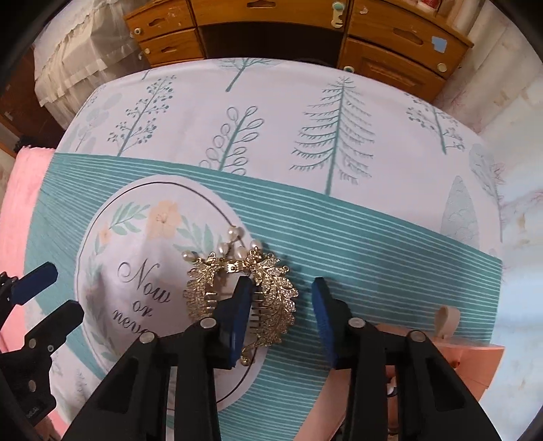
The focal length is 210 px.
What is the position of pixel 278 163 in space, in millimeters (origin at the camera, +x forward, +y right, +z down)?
(147, -2, -51)

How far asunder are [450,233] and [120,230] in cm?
28.2

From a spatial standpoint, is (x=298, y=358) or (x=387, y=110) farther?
(x=387, y=110)

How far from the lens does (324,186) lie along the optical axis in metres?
0.142

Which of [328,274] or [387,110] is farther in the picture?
[387,110]

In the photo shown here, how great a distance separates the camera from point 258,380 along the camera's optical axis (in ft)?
0.381

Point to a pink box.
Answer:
(475,363)

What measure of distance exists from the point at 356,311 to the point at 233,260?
0.289 ft

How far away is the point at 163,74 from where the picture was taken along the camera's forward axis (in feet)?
0.601

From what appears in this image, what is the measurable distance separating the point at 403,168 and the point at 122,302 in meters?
0.257

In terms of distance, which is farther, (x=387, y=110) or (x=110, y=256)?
(x=387, y=110)

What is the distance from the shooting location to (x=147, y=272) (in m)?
0.132

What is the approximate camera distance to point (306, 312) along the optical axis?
0.412 ft

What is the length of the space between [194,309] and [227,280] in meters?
0.031

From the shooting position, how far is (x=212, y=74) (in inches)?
6.88

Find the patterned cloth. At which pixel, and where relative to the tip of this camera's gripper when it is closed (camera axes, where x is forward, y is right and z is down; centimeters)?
(373, 244), offset (0.4, 6.3, -2.9)

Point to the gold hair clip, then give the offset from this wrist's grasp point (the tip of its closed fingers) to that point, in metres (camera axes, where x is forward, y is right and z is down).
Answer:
(277, 298), offset (-0.009, -0.003, 0.002)

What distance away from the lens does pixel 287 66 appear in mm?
173

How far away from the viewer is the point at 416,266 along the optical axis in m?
0.129

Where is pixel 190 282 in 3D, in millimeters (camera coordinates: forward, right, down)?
(126, -59, 32)
